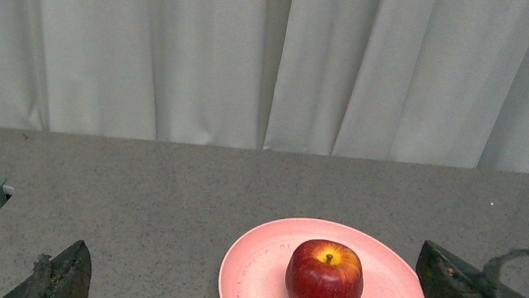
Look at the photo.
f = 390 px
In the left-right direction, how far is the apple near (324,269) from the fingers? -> Looks like 9.7 cm to the right.
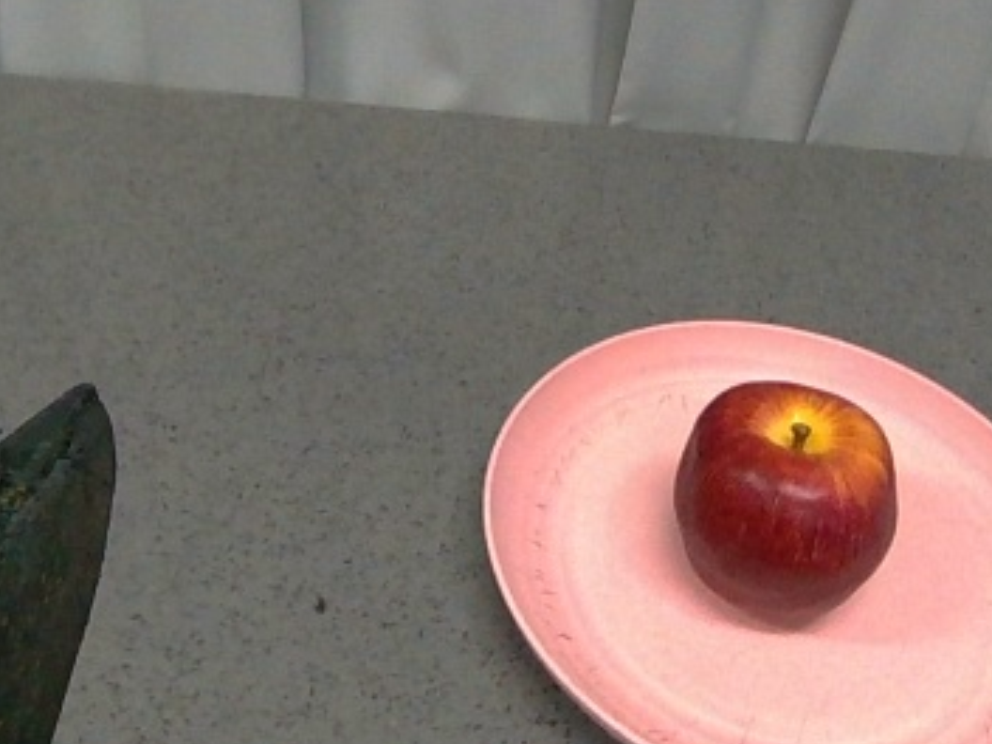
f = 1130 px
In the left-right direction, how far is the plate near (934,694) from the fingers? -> Looks like 15.3 cm to the right.
